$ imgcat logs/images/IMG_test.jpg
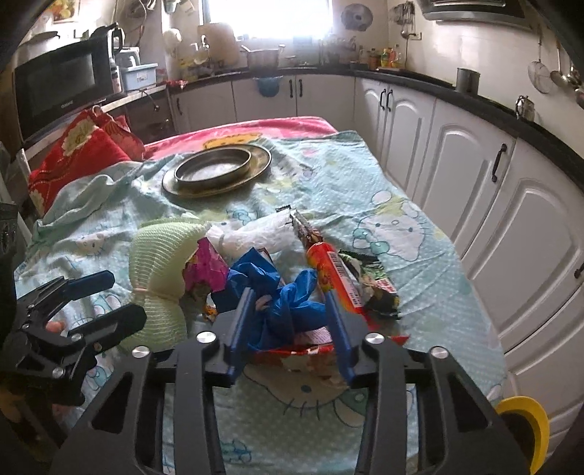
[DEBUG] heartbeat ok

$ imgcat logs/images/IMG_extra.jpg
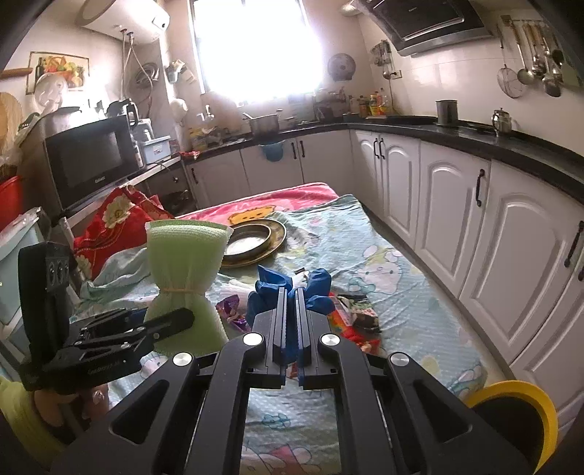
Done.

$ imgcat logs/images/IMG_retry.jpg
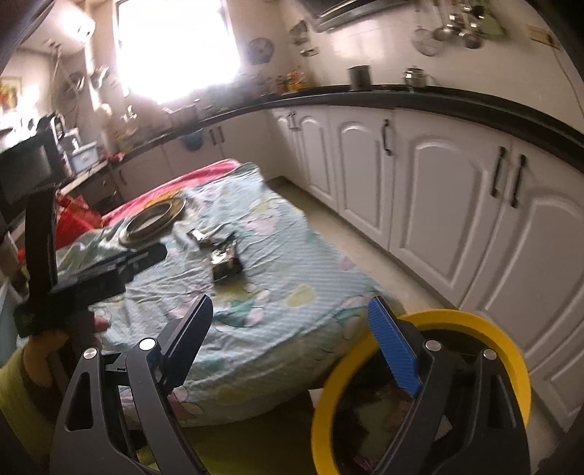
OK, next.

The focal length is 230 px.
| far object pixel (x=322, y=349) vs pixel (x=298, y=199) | pixel (x=298, y=199) |
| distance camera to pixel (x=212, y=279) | 29cm |
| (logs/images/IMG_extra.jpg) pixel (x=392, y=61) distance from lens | 132cm |
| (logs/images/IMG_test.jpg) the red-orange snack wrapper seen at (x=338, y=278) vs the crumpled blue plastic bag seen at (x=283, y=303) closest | the crumpled blue plastic bag |
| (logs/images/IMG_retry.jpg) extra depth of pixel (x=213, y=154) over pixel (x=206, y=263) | 120cm |
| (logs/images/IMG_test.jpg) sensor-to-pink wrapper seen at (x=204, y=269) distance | 13cm |
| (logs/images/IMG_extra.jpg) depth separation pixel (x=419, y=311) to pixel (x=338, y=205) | 33cm |
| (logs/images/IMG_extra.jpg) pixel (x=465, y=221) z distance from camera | 64cm |
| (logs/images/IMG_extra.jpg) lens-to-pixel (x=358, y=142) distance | 143cm |
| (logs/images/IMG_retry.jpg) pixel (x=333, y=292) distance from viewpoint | 24cm |
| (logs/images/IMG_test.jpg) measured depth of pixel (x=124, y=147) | 39cm |
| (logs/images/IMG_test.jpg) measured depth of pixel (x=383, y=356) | 7cm |
